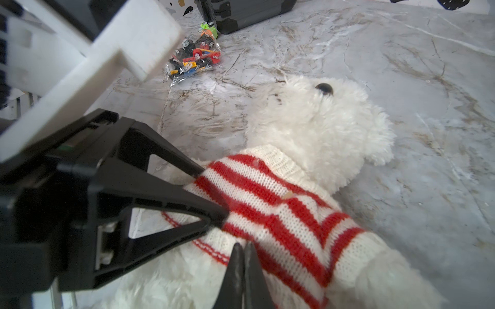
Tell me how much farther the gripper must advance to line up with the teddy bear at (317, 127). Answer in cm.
6.7

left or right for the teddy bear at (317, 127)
right

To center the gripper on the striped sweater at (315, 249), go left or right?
right

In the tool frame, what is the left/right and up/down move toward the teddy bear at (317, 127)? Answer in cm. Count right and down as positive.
[5.9, -4.3]

